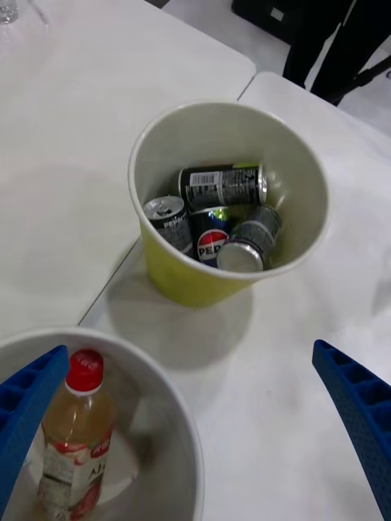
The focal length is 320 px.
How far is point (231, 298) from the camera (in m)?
0.510
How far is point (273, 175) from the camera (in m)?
0.399
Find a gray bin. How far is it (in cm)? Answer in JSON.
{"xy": [174, 422], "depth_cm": 25.5}
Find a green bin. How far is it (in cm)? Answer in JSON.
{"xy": [174, 277], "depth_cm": 35.5}
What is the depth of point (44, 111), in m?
0.577
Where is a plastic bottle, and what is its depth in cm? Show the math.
Location: (72, 436)
Opposite edges: (43, 433), (111, 436)
Span in the image = √((111 − 43)² + (436 − 433)²) = 68 px
True span ≈ 6.1 cm
Distance = focal length × true span / span in the image = 320 × 6.1 / 68 = 28.7 cm
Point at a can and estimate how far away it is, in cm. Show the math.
Location: (248, 240)
Opposite edges: (231, 231), (272, 250)
Span in the image = √((272 − 231)² + (250 − 231)²) = 45 px
True span ≈ 5.2 cm
Distance = focal length × true span / span in the image = 320 × 5.2 / 45 = 37.0 cm
